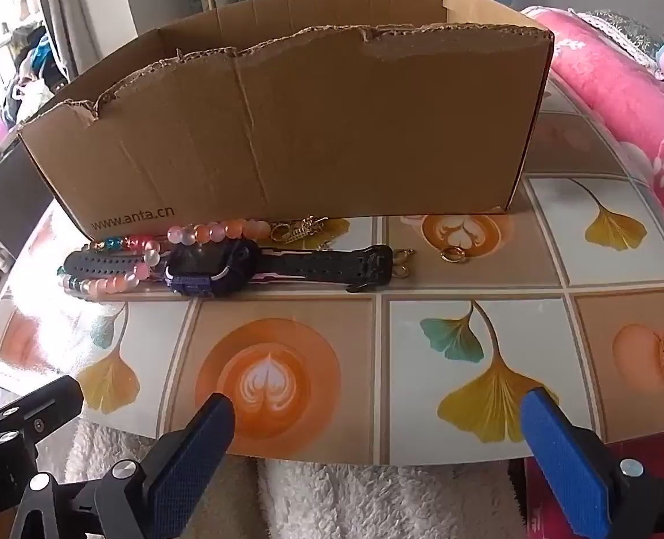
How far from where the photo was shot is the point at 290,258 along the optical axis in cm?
18.4

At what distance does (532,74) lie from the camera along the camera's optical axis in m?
0.121

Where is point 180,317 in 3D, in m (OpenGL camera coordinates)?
(-0.083, -0.024, -0.178)

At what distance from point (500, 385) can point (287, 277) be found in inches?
4.47

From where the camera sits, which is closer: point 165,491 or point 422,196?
point 165,491

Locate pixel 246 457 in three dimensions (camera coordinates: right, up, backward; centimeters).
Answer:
(-3.9, -7.9, -13.3)

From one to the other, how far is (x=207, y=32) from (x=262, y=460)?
402 mm

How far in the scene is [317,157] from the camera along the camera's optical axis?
0.566ft

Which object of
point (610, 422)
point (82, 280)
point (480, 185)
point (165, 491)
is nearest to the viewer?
point (165, 491)

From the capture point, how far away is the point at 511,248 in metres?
0.177

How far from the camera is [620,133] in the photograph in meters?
0.273

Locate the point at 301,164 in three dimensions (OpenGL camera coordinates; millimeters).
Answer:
(-17, 54, -177)

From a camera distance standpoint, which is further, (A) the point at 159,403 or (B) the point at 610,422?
(A) the point at 159,403

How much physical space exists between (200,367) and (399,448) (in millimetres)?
99

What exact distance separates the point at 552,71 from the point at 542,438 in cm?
46.0

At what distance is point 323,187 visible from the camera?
0.618 feet

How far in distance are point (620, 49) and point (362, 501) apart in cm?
74.9

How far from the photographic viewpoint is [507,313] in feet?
0.500

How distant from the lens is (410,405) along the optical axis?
134 mm

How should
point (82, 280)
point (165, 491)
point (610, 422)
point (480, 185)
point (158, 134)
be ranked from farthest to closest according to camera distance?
point (82, 280)
point (480, 185)
point (158, 134)
point (610, 422)
point (165, 491)

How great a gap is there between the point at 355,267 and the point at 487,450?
0.105 metres

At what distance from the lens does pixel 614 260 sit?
157 mm

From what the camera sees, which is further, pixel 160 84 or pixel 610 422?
pixel 160 84
